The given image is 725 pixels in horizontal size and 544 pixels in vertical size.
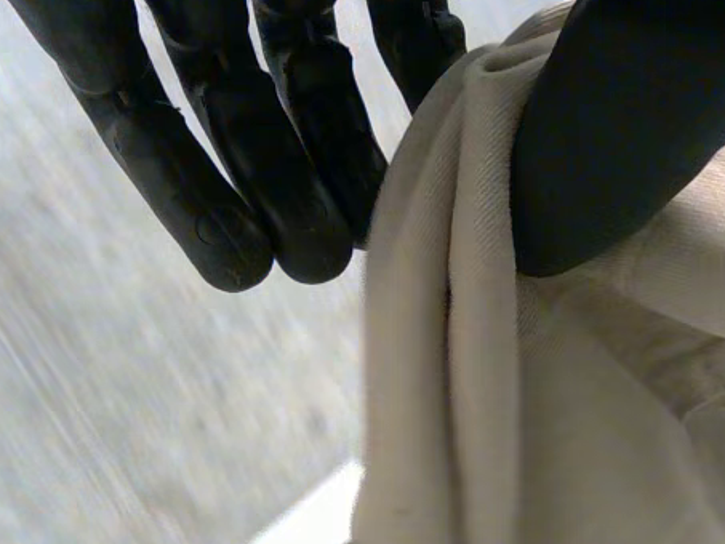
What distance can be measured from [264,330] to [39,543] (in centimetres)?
30.0

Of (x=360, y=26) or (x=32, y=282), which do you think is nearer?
(x=32, y=282)

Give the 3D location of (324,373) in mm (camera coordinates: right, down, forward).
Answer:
(-46, 122, 753)

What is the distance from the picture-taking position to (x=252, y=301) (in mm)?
719

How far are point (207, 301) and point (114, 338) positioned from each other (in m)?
0.102

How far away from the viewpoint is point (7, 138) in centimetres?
62.0

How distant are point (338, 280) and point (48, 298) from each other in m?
0.317

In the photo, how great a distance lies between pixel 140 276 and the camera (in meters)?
0.664

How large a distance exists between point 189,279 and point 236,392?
135 mm

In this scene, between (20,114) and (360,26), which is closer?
(20,114)

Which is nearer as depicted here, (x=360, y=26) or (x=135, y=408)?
(x=135, y=408)

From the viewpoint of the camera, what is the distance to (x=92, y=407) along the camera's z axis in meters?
0.628

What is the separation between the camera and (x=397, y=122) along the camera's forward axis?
0.851 meters

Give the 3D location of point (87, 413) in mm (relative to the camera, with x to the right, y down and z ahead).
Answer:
(-272, 140, 625)

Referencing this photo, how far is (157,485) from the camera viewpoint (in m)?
0.648

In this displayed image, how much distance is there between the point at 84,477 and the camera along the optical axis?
61.6 centimetres

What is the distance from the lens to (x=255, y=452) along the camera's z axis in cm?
70.1

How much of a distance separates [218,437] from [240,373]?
73 millimetres

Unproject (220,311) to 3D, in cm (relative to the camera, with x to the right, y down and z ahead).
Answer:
(-15.7, 4.4, 70.1)

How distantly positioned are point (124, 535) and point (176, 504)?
0.056m

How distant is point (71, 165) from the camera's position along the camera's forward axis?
64.5 centimetres
